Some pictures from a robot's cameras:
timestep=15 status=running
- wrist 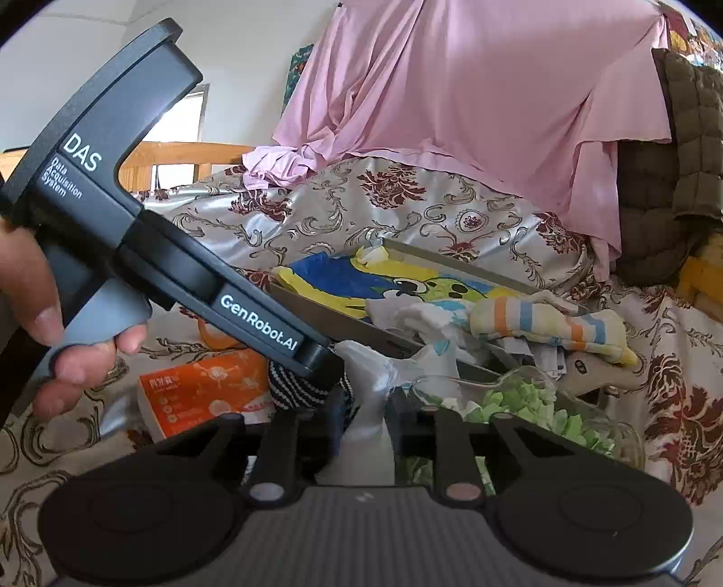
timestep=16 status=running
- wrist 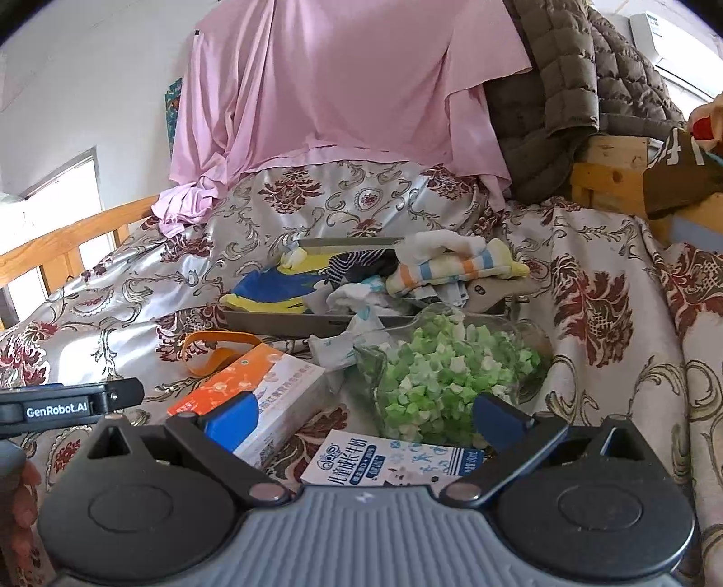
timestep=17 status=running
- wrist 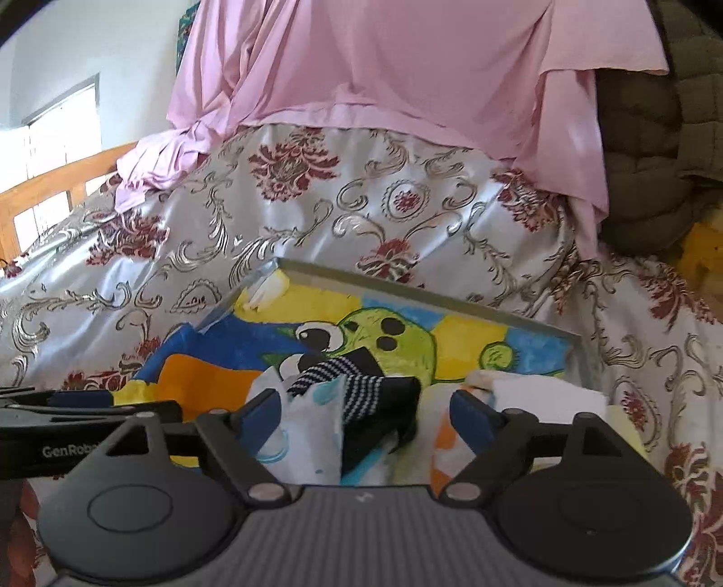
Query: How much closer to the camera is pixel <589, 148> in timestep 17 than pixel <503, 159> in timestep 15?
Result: 17.4 inches
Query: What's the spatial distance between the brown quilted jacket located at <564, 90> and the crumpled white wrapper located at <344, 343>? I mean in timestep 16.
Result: 25.3 inches
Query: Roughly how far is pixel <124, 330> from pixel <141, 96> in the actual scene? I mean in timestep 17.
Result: 42.5 inches
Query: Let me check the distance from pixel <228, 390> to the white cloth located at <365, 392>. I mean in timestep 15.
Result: 3.4 inches
